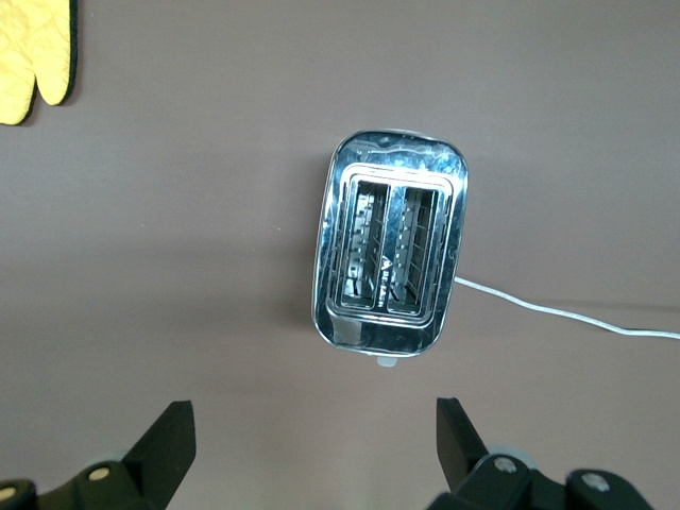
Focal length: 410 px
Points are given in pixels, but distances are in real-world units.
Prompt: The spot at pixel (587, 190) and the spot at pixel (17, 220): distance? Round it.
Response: They're about 86 cm apart.

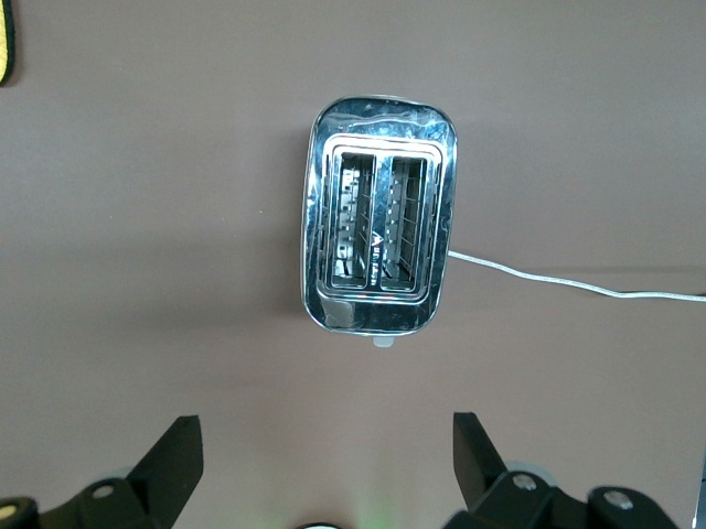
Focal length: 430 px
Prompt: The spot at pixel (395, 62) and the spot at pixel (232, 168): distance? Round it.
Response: They're about 26 cm apart.

